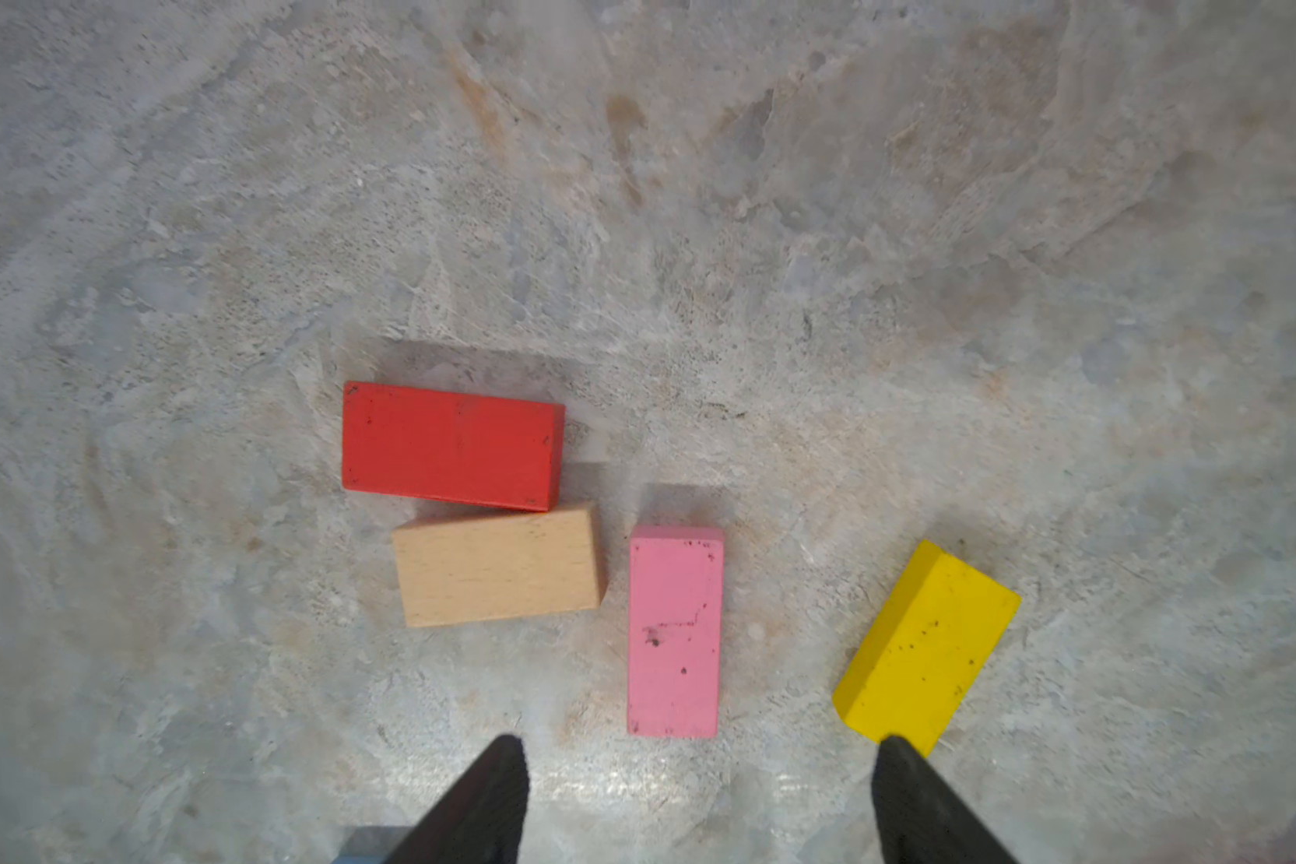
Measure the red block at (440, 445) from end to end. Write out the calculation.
Actual size ≈ 6.3 cm
Endpoints: (342, 435), (560, 459)
Apparent size = √((560 − 342)² + (459 − 435)²) = 219 px
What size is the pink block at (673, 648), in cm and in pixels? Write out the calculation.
Actual size ≈ 6.3 cm
Endpoints: (671, 735), (678, 527)
Apparent size = √((678 − 671)² + (735 − 527)²) = 208 px
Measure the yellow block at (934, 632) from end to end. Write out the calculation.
Actual size ≈ 6.1 cm
Endpoints: (871, 739), (973, 568)
Apparent size = √((973 − 871)² + (739 − 568)²) = 199 px
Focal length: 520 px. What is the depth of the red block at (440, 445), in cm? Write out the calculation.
Depth = focal length × actual size ÷ apparent size = 520 × 6.3 ÷ 219 = 15.0 cm
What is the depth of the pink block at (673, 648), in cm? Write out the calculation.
Depth = focal length × actual size ÷ apparent size = 520 × 6.3 ÷ 208 = 15.8 cm
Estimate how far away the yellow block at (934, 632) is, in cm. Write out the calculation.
Depth = focal length × actual size ÷ apparent size = 520 × 6.1 ÷ 199 = 15.9 cm
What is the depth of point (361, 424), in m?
0.152
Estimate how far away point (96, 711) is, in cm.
17.5
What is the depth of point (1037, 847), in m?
0.192
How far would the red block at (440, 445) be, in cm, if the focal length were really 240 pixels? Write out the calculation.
Depth = focal length × actual size ÷ apparent size = 240 × 6.3 ÷ 219 = 6.9 cm
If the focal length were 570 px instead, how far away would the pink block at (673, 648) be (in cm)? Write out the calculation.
Depth = focal length × actual size ÷ apparent size = 570 × 6.3 ÷ 208 = 17.3 cm
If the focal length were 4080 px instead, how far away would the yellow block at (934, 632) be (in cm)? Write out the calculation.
Depth = focal length × actual size ÷ apparent size = 4080 × 6.1 ÷ 199 = 125.1 cm
